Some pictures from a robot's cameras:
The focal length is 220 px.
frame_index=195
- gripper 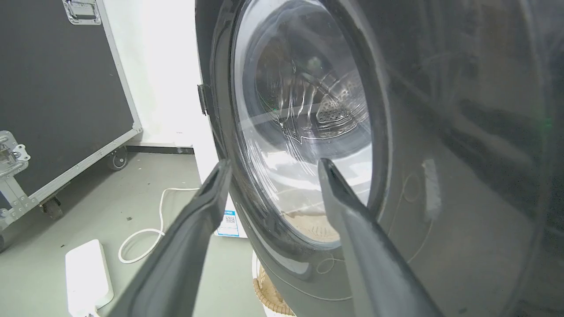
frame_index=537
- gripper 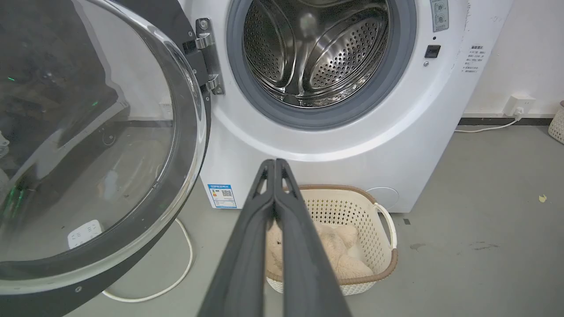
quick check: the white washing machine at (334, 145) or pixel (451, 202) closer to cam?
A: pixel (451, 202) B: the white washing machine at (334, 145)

B: the white washing machine at (334, 145)

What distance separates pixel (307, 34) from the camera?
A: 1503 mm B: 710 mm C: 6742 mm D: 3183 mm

B: 710 mm

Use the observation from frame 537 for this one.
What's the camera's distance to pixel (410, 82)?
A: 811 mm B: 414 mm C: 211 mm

B: 414 mm

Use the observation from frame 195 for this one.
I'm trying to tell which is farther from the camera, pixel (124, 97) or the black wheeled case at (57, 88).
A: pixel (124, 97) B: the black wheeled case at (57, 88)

A: pixel (124, 97)

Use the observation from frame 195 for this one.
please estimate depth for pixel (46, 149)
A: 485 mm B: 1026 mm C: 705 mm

C: 705 mm

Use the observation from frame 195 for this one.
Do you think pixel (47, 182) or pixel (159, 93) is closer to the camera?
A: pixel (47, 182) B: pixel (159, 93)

A: pixel (47, 182)

